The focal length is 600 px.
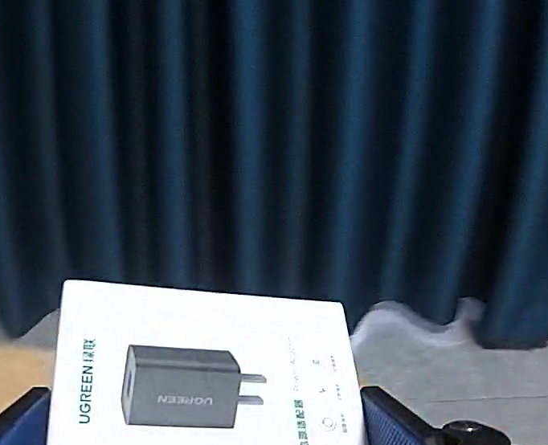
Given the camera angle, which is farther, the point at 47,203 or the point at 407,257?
the point at 407,257

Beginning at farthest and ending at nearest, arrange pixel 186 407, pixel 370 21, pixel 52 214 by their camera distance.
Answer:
pixel 52 214 → pixel 370 21 → pixel 186 407

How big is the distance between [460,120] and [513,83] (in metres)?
0.12

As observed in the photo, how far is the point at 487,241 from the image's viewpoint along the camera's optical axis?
1.10 m

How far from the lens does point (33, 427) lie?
4.03 inches

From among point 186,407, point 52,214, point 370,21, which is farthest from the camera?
point 52,214

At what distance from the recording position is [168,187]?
962 millimetres

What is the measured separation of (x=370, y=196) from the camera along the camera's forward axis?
1041 mm

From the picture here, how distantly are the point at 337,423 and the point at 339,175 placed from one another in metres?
0.89

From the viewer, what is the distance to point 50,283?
106.8 cm

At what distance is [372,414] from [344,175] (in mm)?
890

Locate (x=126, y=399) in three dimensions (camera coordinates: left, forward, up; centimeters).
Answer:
(2.7, 10.4, -3.3)

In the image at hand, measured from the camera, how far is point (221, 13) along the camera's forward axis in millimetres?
931

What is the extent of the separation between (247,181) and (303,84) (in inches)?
7.40

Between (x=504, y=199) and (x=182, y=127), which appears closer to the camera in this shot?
(x=182, y=127)

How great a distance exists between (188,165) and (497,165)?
1.841 feet

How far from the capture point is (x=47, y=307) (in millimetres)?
1091

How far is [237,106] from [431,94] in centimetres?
34.2

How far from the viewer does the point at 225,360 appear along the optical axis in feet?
0.37

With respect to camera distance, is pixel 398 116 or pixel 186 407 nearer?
pixel 186 407

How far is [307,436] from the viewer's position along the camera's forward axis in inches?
4.37

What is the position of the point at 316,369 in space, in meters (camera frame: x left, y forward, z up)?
(-0.009, 0.122, -0.031)

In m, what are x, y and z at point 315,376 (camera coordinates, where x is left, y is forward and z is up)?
(-0.009, 0.121, -0.032)
